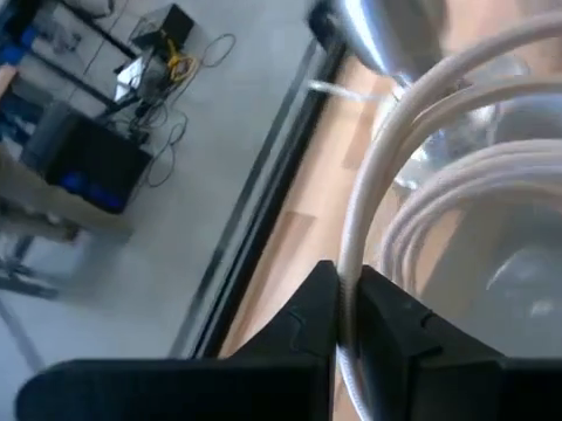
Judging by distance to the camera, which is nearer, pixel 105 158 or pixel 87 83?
pixel 105 158

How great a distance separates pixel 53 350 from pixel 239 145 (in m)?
1.724

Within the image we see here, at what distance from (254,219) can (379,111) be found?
156 mm

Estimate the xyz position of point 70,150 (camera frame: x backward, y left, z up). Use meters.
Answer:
(-2.242, 1.186, 0.341)

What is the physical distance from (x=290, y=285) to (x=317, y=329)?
275 millimetres

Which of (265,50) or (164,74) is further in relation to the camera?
(164,74)

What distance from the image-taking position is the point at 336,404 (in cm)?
26.8

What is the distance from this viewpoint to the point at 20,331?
109.89 inches

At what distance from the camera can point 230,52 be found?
8.384ft

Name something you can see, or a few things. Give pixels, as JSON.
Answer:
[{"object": "white cable coil", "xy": [345, 306]}, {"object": "coiled white USB cable", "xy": [484, 176]}]

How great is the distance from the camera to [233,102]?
89.93 inches

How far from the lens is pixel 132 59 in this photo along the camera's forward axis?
3041 millimetres

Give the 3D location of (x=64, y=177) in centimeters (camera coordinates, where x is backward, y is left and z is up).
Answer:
(-224.7, 122.1, 18.9)

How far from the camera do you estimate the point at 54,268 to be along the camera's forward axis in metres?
2.858

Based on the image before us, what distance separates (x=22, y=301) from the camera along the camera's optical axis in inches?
116.95

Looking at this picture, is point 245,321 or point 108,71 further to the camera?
point 108,71

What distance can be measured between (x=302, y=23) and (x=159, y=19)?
1.412 meters

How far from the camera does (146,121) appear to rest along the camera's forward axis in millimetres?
2921
